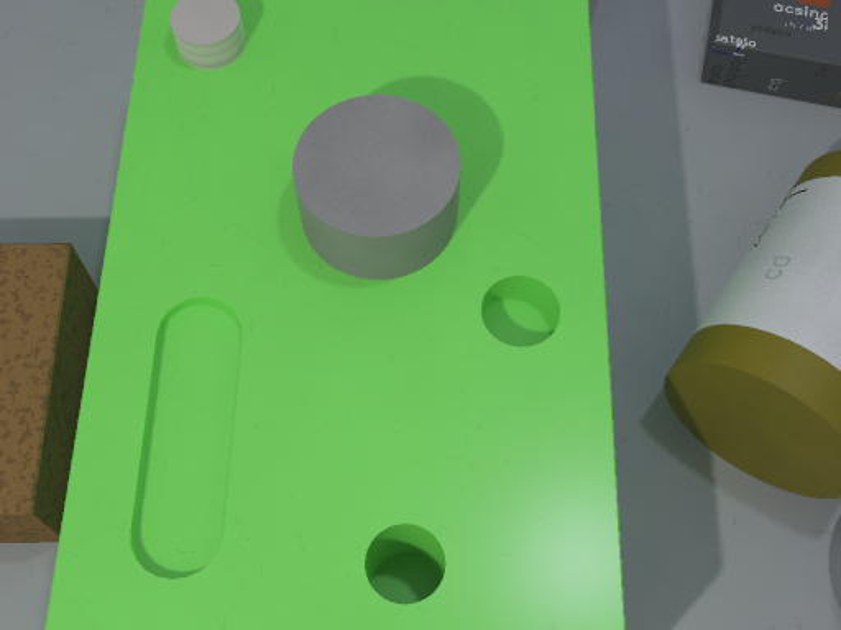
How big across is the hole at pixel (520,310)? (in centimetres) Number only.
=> 2
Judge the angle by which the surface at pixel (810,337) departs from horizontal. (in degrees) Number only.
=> 6
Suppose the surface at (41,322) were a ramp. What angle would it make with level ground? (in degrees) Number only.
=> 0
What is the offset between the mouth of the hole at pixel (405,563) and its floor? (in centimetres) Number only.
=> 3
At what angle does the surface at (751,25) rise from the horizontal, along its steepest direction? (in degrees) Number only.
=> 0
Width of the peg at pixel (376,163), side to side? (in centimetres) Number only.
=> 5
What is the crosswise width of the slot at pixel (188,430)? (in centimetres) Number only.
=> 2
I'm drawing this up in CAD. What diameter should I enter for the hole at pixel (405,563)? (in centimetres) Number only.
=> 2
